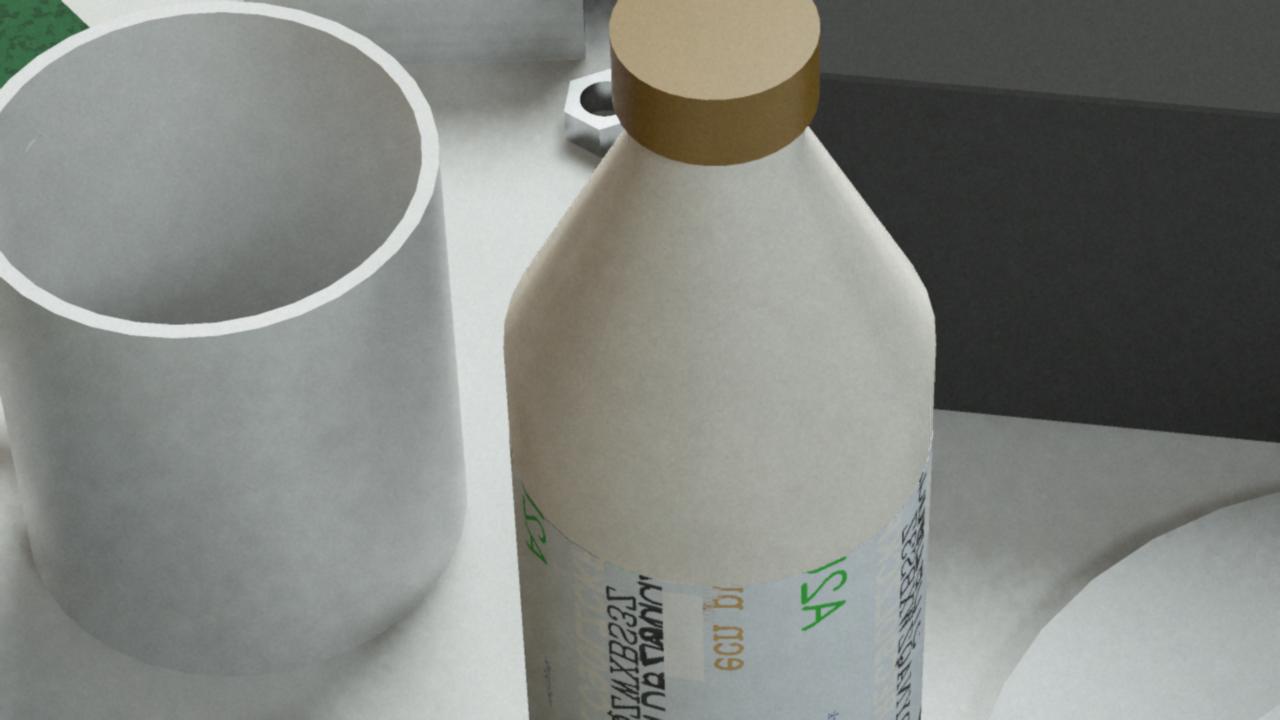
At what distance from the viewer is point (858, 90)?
2.500 ft

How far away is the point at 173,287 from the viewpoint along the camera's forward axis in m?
0.819

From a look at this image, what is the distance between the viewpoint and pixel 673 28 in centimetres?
59.2

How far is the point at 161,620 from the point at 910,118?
0.547 feet

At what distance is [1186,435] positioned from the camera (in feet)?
2.680

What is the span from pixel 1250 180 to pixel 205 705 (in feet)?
0.710

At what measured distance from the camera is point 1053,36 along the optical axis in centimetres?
76.6

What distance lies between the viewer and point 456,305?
0.845 metres

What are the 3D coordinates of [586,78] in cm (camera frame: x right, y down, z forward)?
(-1.1, -5.9, 87.8)

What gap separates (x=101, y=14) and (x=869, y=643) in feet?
1.044

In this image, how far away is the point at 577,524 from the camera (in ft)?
2.080

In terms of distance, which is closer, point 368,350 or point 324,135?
point 368,350

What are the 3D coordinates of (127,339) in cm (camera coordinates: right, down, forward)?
(-8.8, -0.4, 71.5)

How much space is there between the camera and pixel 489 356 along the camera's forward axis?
83.6cm

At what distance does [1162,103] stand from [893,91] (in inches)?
1.92

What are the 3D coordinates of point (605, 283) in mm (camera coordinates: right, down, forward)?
(-5, -11, 612)

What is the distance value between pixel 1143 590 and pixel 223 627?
0.560ft

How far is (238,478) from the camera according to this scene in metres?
0.741
